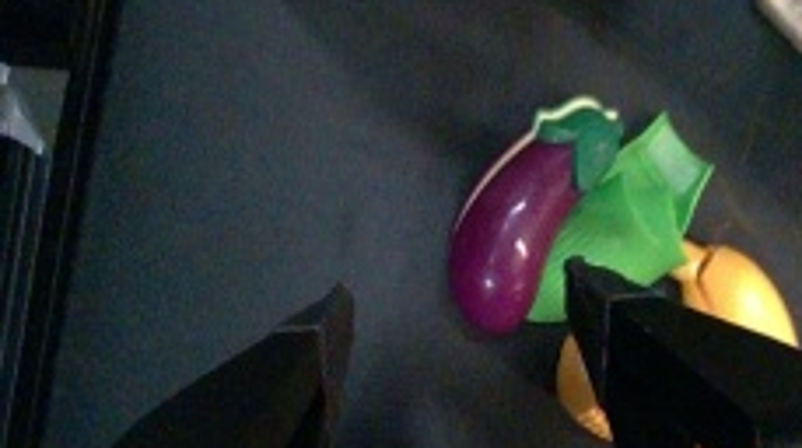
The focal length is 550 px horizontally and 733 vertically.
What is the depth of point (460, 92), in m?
0.21
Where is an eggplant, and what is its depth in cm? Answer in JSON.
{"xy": [502, 236], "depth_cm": 18.4}
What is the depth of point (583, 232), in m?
0.19
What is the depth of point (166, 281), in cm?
23.5
